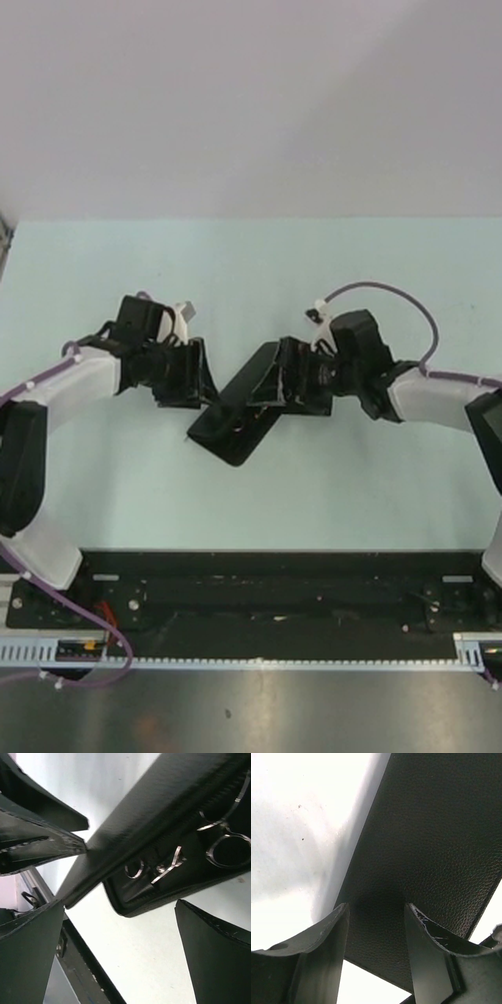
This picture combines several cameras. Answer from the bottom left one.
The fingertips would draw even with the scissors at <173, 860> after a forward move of 4 centimetres.
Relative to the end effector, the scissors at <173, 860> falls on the right.
